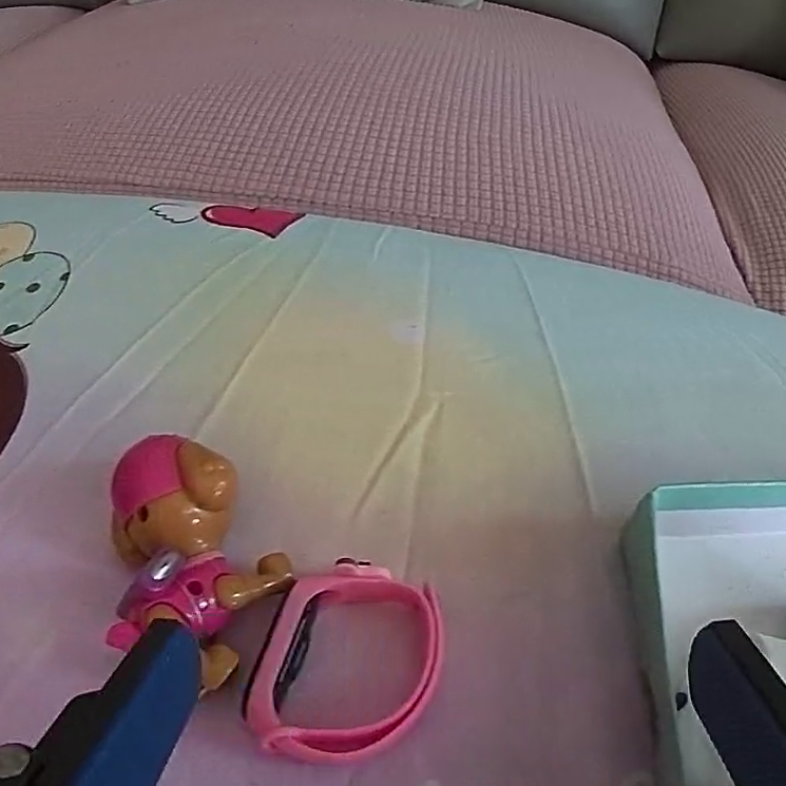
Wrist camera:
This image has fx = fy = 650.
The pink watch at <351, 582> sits 18.4 cm from the camera.
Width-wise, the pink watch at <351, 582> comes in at 4.8 cm.
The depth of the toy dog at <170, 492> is 17.2 cm.
